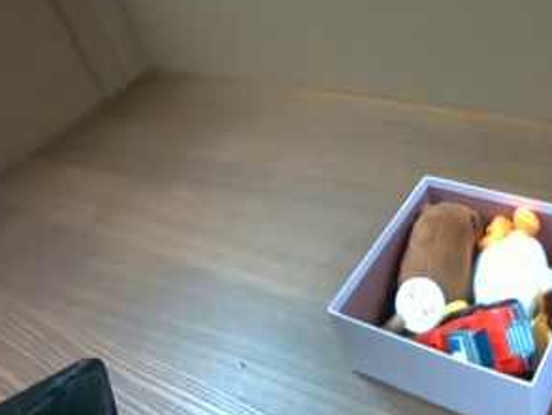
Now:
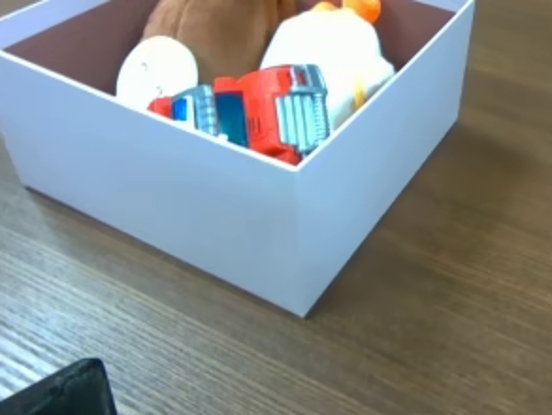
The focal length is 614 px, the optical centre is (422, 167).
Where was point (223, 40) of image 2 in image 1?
[452, 273]
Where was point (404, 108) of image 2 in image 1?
out of view
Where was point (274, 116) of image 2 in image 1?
[506, 341]
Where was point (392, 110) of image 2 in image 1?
out of view
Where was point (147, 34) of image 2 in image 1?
[406, 274]
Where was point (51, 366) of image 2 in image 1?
out of view
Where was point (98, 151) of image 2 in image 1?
[410, 365]
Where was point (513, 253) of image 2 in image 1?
out of view
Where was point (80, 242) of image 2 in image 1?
[396, 406]
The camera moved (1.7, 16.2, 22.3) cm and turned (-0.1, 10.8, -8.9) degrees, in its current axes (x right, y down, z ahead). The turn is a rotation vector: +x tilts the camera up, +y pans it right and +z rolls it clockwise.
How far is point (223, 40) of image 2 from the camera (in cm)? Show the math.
Same point in image 1: (452, 273)
Lens distortion: small
Without the rotation = (452, 273) rotated by (0.1, -10.8, 8.9) degrees = (319, 267)
Parallax in y = 267 − 40 = 227 px
Pixels from centre = 267 − 167 = 100 px
Depth = (focal length × move down − pixels from centre × move ahead) / parallax = (614 × 16.2 − 100 × 22.3) / 227 = (9946.8 − 2230) / 227 = 7716.8 / 227 = 34.0 cm
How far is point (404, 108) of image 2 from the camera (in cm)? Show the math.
Same point in image 1: out of view, so can't triangulate
Depth ≈ 30.9 cm
